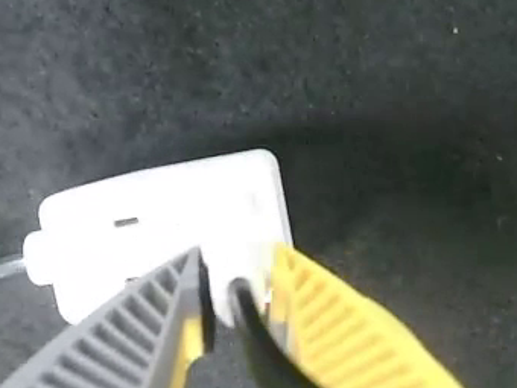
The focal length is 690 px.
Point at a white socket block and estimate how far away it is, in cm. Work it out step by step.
Location: (166, 222)
Edges: (30, 277), (290, 228)
Apparent size = sqrt((290 - 30)**2 + (277 - 228)**2) = 265 px
Physical size ~ 5.4 cm
Depth = focal length * physical size / apparent size = 690 * 5.4 / 265 = 14.1 cm
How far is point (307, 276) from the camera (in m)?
0.122
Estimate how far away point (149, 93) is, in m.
0.154
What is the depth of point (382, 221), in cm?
15.4
